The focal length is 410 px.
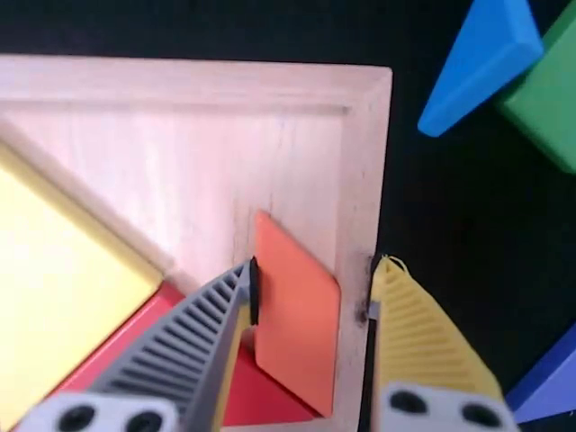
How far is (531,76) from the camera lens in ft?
0.362

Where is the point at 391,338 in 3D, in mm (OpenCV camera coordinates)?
(26, 29, 94)

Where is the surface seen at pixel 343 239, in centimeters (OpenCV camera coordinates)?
(2.1, 0.9, 13.0)

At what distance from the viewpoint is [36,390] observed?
126 millimetres

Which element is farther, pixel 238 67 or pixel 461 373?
pixel 238 67

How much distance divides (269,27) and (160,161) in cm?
4.8

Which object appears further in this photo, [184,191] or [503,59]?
[184,191]

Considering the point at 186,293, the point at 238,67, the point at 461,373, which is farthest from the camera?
the point at 186,293

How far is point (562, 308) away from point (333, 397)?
3.40 inches

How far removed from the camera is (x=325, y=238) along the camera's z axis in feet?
0.431

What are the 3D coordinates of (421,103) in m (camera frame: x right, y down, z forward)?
(0.041, -0.031, 0.119)

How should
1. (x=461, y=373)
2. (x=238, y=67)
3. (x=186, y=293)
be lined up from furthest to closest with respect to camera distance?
(x=186, y=293) > (x=238, y=67) > (x=461, y=373)

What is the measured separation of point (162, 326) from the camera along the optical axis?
3.80 inches

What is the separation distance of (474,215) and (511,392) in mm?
74

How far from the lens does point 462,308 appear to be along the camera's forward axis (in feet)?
0.463

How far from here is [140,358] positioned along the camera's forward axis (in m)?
0.088

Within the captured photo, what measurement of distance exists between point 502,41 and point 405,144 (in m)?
0.036

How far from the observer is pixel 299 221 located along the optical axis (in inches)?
5.09

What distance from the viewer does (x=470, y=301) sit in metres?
0.140

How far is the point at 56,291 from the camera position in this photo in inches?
4.63

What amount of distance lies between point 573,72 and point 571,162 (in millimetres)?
26

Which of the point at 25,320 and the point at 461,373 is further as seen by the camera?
the point at 25,320

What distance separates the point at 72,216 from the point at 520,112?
0.127 metres
